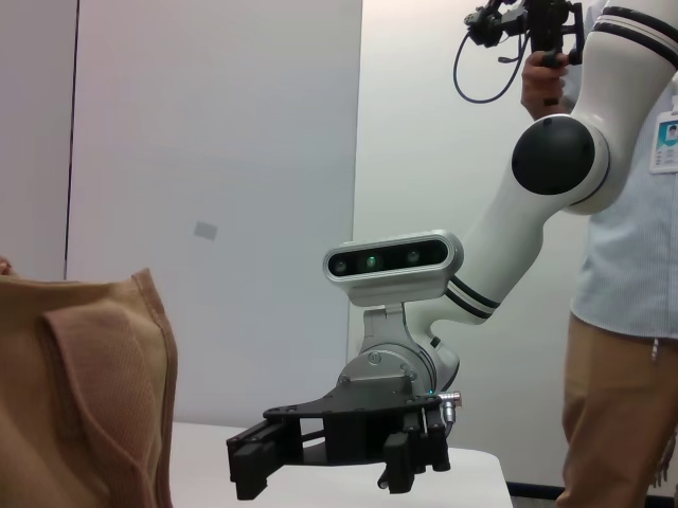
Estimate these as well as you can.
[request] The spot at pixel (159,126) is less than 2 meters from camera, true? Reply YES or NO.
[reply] YES
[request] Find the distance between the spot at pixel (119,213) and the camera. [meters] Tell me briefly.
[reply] Somewhere near 0.900 meters.
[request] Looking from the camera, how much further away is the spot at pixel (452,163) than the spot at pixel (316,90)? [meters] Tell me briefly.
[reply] Around 0.992 meters, I think.
